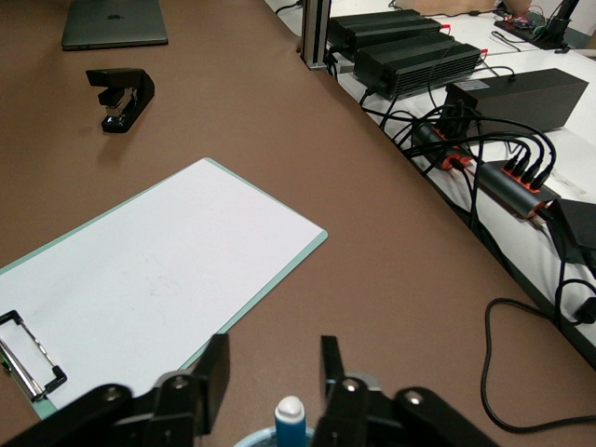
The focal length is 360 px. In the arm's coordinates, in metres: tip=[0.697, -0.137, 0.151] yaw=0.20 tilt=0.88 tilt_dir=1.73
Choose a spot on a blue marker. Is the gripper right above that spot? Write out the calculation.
Blue marker: at (290, 422)
Where the gripper would land: (276, 440)
Offset right in the picture: about 0.007 m
Offset up in the picture: about -0.017 m, ignoring height (the point only appears above the landing spot because of the viewpoint)
Picture right, in the arm's axes = (cos(yaw), sin(yaw)) = (cos(0.20), sin(0.20)) = (0.980, 0.199)
Picture up, in the arm's axes = (-sin(yaw), cos(yaw)) = (-0.199, 0.980)
Move = offset right * picture right + offset up * picture up = 0.007 * (0.980, 0.199) + (-0.017) * (-0.199, 0.980) = (0.010, -0.015) m
Goal = tip + move = (0.697, -0.137) + (0.010, -0.015) = (0.707, -0.152) m
Distance to move = sqrt(0.010^2 + (-0.015)^2) = 0.018 m
Lined up (within 0.02 m)? 0.018 < 0.02, so yes
